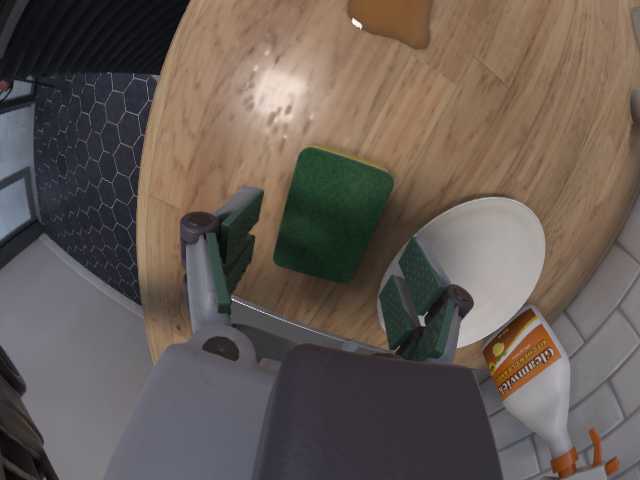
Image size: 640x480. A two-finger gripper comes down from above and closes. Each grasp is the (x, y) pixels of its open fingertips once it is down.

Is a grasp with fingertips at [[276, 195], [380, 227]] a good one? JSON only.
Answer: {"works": true}

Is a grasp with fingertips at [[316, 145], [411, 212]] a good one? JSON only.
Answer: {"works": false, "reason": "finger_hits_object"}

